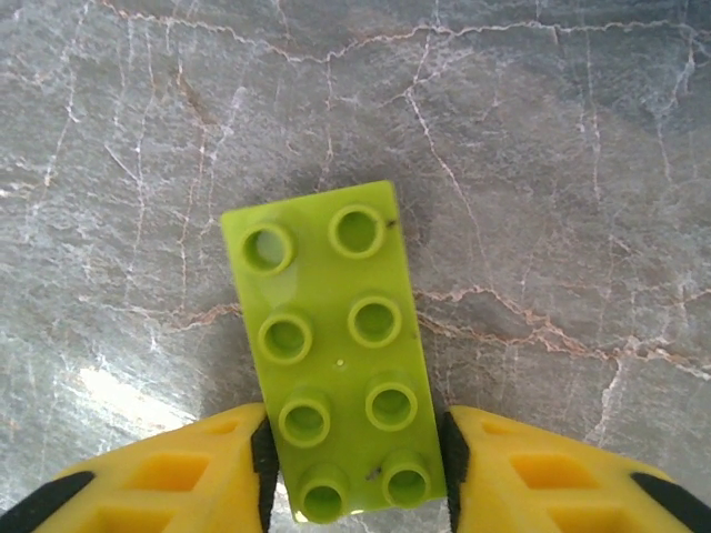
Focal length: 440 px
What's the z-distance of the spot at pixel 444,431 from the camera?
approx. 0.09 m
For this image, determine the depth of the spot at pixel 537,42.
approx. 0.08 m
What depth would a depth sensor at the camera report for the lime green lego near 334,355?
approx. 0.08 m
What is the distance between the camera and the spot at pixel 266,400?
approx. 0.08 m
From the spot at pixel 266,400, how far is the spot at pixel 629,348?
approx. 0.08 m
